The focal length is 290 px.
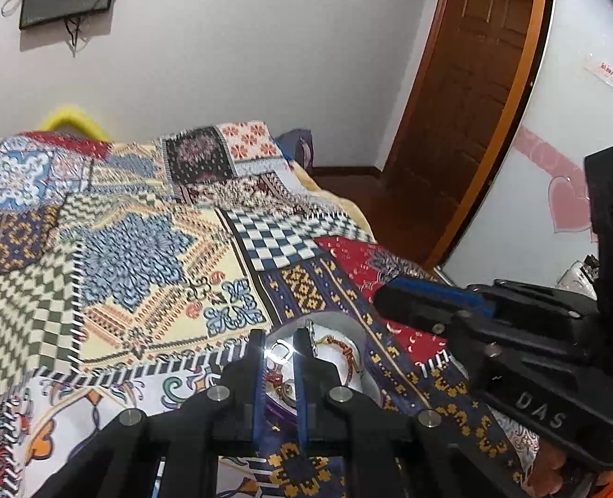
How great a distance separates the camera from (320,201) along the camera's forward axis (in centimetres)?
53.6

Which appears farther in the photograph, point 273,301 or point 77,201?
point 77,201

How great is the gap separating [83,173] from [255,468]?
0.51m

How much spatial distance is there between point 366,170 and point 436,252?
45.58 inches

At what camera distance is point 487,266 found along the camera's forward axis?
1038 mm

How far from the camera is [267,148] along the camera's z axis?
0.68 metres

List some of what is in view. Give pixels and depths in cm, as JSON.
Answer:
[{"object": "jewelry dish", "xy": [346, 362], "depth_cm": 20.2}, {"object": "bedspread", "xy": [130, 263], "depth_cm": 24.0}]

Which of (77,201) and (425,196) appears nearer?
(77,201)

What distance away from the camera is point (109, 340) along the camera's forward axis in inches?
7.31

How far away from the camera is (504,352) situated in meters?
0.07

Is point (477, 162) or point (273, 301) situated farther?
point (477, 162)

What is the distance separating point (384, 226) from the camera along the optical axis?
1735 mm

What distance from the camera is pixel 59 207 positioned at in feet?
1.02

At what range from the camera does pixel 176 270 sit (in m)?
0.25

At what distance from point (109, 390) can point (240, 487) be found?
0.12 meters

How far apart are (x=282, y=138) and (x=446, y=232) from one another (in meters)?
0.93

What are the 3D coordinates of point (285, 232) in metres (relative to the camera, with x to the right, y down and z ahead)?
(-0.025, -0.020, 0.345)

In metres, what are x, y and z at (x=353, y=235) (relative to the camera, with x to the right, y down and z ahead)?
(0.076, -0.023, 0.461)
